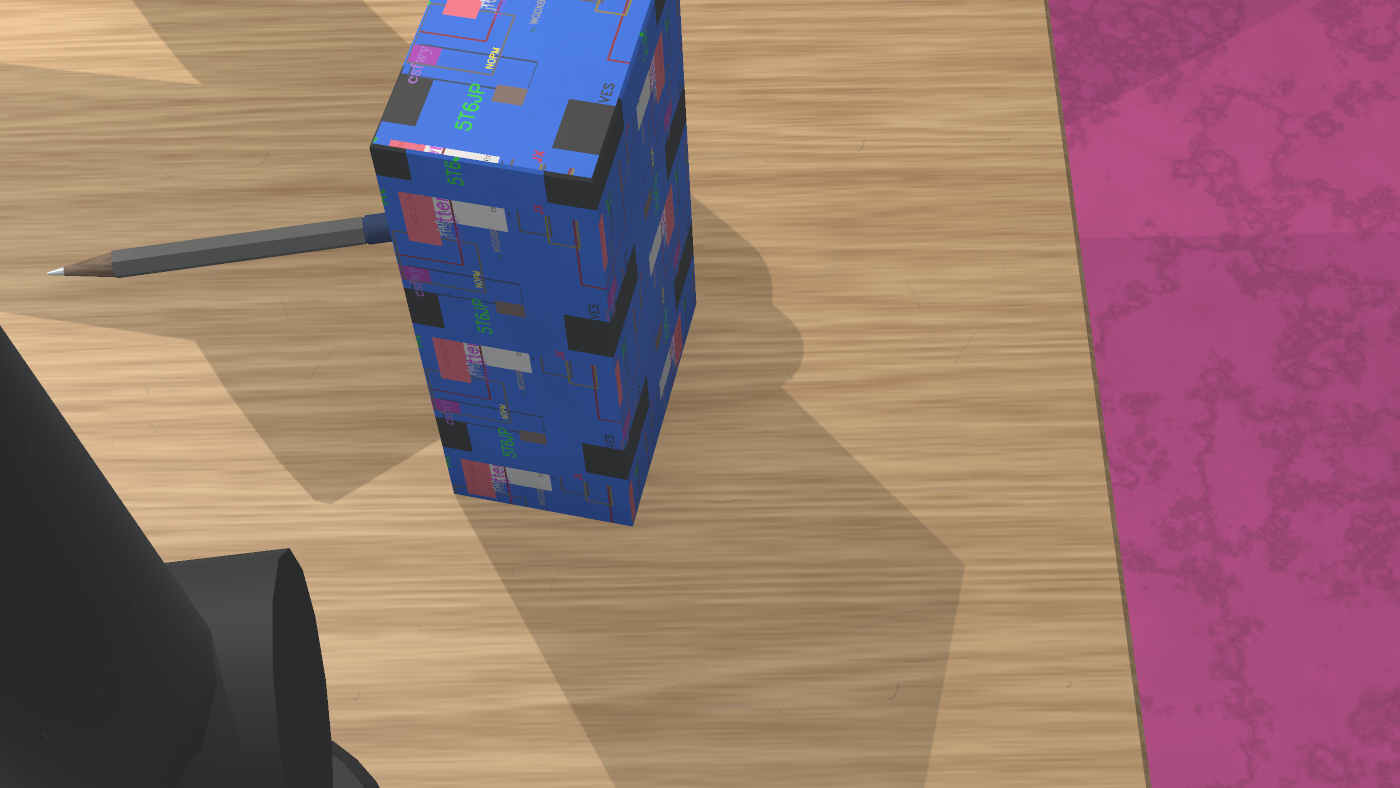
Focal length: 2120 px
Q1. How much farther from the camera is the spot at pixel (x=807, y=2) than the box at (x=544, y=240)?
1: 95.0 centimetres
2: 23.8 centimetres
3: 47.6 centimetres
A1. 2

Q2. distance camera the pencil at (x=233, y=248)
1: 108.0 centimetres
2: 71.7 centimetres
A2. 2

Q3. Distance of the spot at pixel (x=1313, y=685) from the lens?
1: 95.7 centimetres
2: 152.5 centimetres
A3. 2

Q4. What's the distance to the spot at pixel (x=170, y=616) from the camera position?
1: 41.6 centimetres
2: 90.7 centimetres
3: 19.0 centimetres
4: 8.7 centimetres
A4. 1

Q5. How far back from the lens is the spot at pixel (x=426, y=372)?
1: 248.3 centimetres
2: 61.3 centimetres
3: 97.7 centimetres
4: 155.8 centimetres
A5. 2

